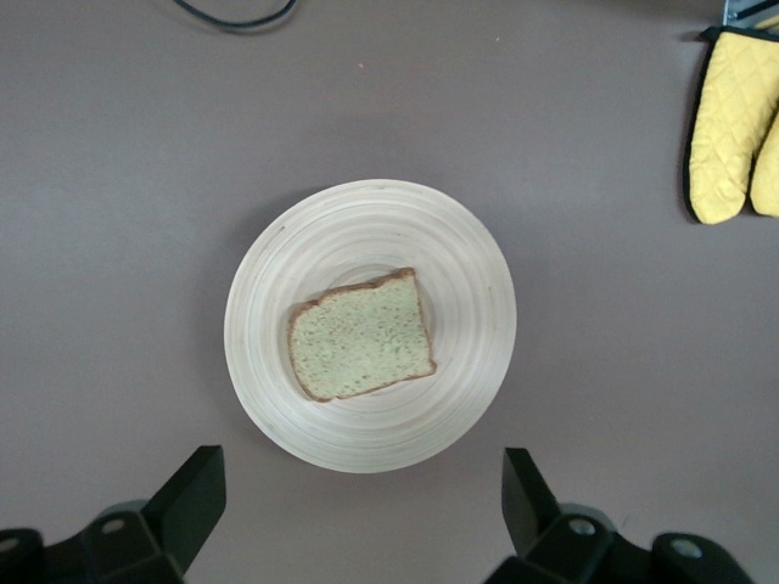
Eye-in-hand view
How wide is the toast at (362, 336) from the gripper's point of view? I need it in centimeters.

~14.3 centimeters

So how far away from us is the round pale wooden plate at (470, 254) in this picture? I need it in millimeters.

~505 millimeters

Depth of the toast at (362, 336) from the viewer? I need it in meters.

~0.484 meters

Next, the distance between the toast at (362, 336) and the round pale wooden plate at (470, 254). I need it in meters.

~0.144 meters

